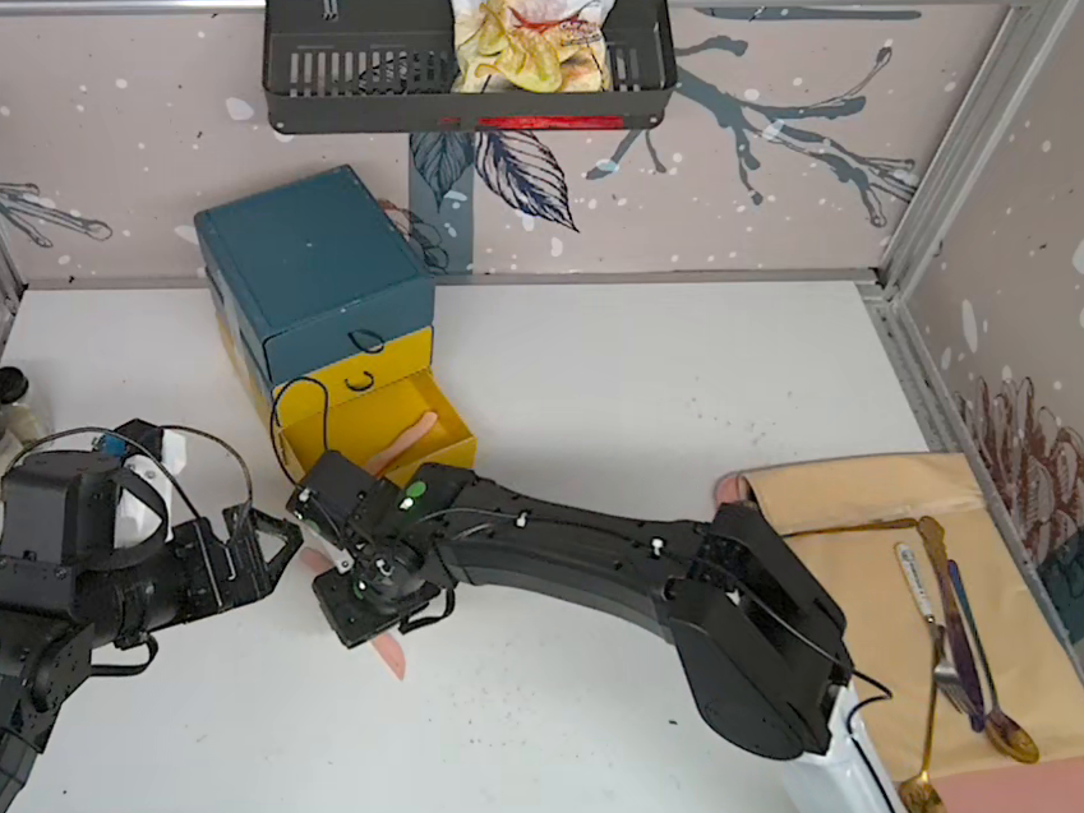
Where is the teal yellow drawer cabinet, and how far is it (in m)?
(322, 299), 0.907 m
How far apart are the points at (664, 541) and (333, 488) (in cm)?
26.9
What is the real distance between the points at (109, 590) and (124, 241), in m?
0.735
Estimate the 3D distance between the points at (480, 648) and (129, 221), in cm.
70.3
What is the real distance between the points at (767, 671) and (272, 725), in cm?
50.5
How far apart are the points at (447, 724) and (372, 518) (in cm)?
27.4
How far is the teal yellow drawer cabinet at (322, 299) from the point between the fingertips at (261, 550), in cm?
27.5
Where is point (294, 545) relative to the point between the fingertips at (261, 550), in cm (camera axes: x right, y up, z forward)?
3.1, 1.2, -4.2
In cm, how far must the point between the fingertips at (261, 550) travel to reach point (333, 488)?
7.8
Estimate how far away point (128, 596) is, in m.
0.594
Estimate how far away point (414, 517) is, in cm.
66.4
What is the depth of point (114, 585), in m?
0.590
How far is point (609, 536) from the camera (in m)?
0.579
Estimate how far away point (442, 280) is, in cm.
128.7
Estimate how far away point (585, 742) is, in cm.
85.5
